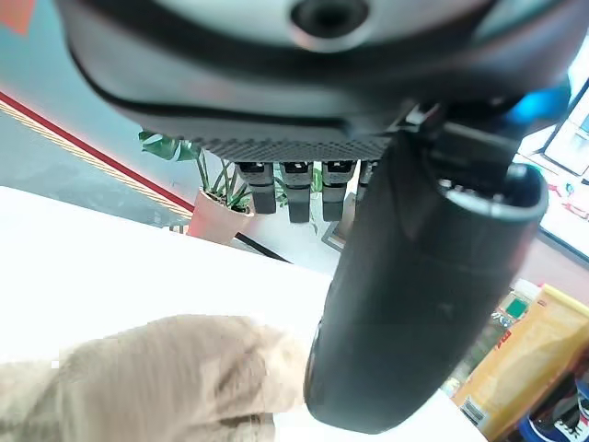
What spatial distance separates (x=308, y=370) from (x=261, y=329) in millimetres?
57

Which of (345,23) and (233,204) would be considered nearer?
(345,23)

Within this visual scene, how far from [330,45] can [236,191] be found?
1.060 meters

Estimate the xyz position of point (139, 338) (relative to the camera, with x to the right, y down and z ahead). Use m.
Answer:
(-0.058, 0.036, 0.095)

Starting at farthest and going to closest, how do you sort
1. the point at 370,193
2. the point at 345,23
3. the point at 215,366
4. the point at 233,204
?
the point at 233,204, the point at 215,366, the point at 370,193, the point at 345,23

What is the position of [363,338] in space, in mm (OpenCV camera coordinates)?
(12, 24, 64)

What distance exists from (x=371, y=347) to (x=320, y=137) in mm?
49

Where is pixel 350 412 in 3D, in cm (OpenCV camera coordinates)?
(1.1, 4.8, 7.6)

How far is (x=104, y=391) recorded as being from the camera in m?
0.084

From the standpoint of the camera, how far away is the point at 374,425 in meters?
0.077

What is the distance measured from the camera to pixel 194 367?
9.9cm

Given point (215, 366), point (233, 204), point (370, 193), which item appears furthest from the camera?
point (233, 204)

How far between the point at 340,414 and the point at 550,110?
0.277 feet

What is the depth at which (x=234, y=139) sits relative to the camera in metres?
0.066

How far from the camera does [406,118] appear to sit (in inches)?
2.04

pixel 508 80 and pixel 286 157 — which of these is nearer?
pixel 508 80

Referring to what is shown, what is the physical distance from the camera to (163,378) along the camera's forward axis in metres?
0.092

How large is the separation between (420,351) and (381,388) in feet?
0.053

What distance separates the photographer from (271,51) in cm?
4.3

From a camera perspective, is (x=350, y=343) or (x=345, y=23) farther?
(x=350, y=343)

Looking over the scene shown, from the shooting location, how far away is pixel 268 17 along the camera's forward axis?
40 mm

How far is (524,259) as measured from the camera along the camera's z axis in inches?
2.02
